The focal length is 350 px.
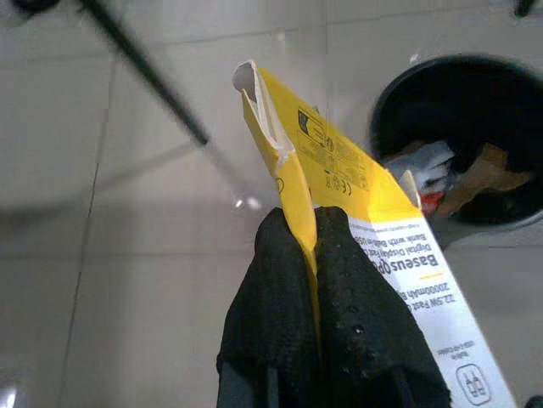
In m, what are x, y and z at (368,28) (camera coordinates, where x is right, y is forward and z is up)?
(0.230, 0.838, 0.426)

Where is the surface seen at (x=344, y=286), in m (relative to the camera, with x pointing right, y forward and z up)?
(0.013, 0.064, -0.016)

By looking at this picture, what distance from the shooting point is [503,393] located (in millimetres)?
107

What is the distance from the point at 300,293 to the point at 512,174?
0.60 metres

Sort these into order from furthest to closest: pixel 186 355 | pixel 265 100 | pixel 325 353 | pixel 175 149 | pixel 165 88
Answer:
1. pixel 175 149
2. pixel 186 355
3. pixel 165 88
4. pixel 265 100
5. pixel 325 353

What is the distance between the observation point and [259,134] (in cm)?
10.4

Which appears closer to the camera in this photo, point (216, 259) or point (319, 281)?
point (319, 281)

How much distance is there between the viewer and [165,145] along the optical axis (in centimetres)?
83.8

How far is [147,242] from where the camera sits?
2.605 ft

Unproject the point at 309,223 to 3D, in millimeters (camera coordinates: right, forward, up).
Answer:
(8, 80, -5)

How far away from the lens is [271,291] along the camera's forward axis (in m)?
0.06

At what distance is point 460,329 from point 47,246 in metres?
0.96

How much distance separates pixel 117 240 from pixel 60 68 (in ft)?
1.73

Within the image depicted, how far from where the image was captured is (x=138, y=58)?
497 mm

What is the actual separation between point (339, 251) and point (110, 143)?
91.9cm

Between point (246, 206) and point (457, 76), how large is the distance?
1.520 feet

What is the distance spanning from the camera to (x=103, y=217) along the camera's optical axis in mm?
831

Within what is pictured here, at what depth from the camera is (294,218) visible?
0.08 meters

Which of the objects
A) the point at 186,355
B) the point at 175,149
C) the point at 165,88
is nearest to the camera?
the point at 165,88

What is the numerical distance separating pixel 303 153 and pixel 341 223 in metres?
0.05

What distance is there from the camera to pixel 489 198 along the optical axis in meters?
0.54

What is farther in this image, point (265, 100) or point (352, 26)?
point (352, 26)

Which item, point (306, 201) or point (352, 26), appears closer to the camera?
point (306, 201)
